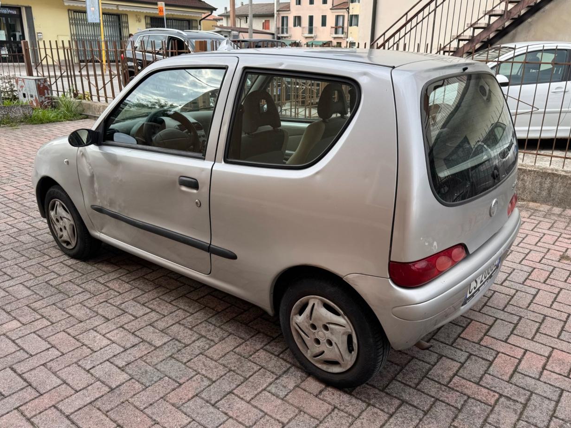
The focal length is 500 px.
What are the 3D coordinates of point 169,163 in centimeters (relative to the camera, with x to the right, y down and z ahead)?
(-72, -31, 313)

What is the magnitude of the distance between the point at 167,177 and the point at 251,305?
3.73 ft

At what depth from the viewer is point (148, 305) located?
3.61 m

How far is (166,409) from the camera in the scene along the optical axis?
259 cm

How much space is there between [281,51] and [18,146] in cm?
749

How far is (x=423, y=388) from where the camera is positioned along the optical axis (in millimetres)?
2771

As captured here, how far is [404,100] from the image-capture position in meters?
2.27

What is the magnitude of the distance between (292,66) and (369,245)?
3.48ft

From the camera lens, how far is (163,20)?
3886cm

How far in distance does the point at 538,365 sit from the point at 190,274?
2197 mm

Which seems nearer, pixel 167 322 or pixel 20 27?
pixel 167 322

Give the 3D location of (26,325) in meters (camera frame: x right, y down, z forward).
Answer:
(-1.71, 0.74, 3.34)

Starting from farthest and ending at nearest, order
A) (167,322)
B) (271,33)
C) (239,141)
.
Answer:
(271,33), (167,322), (239,141)

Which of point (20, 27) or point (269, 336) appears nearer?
point (269, 336)

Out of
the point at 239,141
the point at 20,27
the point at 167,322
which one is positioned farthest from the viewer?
the point at 20,27

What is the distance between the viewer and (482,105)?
9.15ft

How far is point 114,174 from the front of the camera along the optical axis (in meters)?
3.52

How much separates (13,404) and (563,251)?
4.40m

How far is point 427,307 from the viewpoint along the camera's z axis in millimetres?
2339

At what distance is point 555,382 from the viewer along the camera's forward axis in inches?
110

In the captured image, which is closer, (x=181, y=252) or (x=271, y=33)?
(x=181, y=252)

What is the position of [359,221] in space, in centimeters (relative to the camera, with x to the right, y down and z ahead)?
(35, 3, 235)

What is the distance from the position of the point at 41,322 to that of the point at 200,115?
5.76ft
